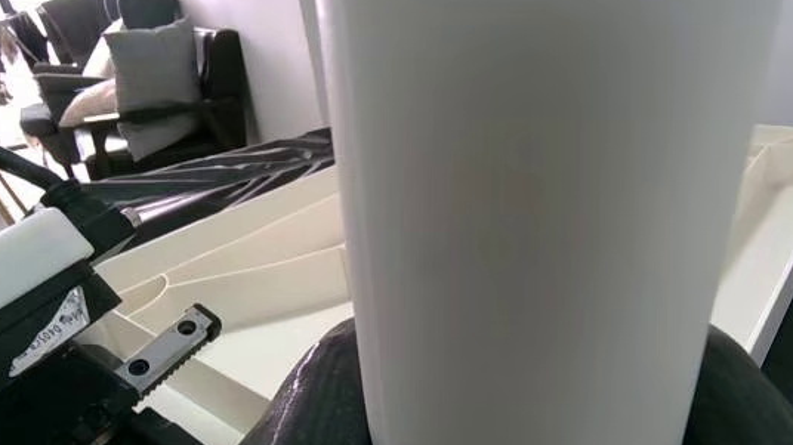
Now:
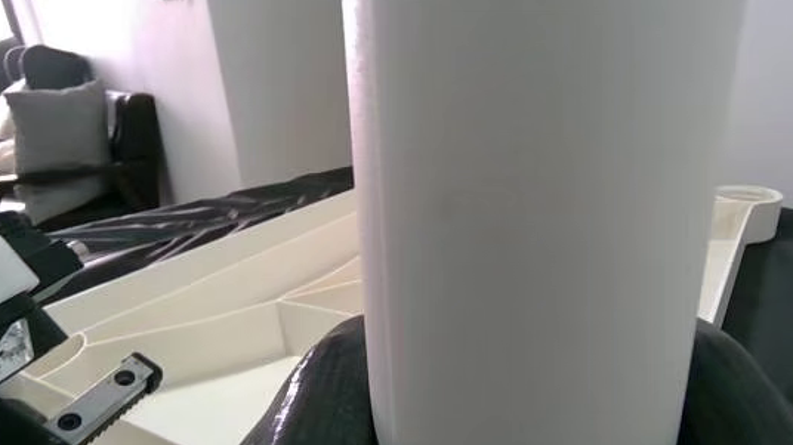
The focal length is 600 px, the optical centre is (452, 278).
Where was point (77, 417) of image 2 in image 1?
[146, 363]
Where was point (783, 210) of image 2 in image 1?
out of view
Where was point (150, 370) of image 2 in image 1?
[209, 320]
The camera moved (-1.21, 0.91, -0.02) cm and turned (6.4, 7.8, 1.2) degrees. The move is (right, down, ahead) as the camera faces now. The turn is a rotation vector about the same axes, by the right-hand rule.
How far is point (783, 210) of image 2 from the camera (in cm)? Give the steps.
In image 1: out of view, so can't triangulate
Depth ≈ 51.5 cm
